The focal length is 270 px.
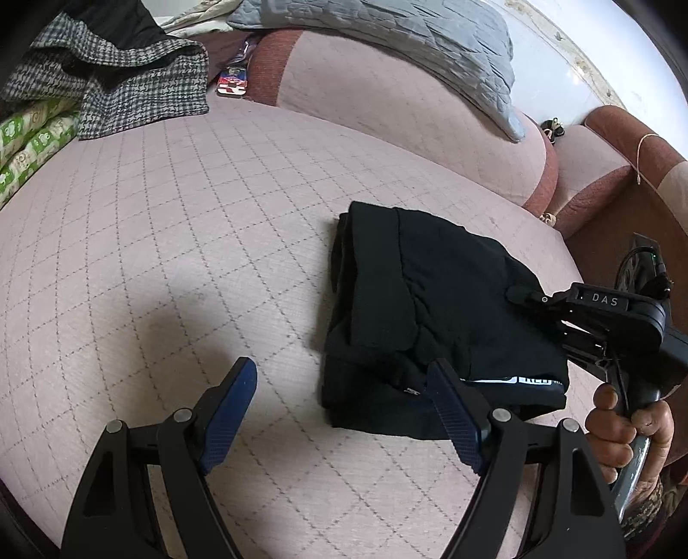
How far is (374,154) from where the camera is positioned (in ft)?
1.284

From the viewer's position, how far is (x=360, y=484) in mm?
130

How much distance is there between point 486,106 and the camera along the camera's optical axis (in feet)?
1.279

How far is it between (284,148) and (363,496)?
0.379 metres

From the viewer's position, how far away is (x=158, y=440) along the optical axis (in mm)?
54

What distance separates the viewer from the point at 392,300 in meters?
0.176

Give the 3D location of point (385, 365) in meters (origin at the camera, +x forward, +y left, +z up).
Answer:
(0.155, -0.026, -0.046)

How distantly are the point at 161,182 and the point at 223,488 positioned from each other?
27.8 cm

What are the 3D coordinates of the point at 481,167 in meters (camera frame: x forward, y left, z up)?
(0.499, -0.319, 0.276)

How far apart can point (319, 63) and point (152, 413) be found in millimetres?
582

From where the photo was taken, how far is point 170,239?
0.607 feet

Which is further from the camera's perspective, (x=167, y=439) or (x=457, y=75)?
(x=457, y=75)

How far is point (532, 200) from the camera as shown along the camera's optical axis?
533 mm

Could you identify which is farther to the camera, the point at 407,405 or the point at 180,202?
the point at 180,202

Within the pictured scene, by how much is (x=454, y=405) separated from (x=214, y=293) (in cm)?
16.5

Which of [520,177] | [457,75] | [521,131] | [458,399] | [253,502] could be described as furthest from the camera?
[520,177]

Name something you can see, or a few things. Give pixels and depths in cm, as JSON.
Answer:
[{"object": "seat cushion", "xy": [193, 240], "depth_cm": 19.2}]

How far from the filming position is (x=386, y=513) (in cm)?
12.1
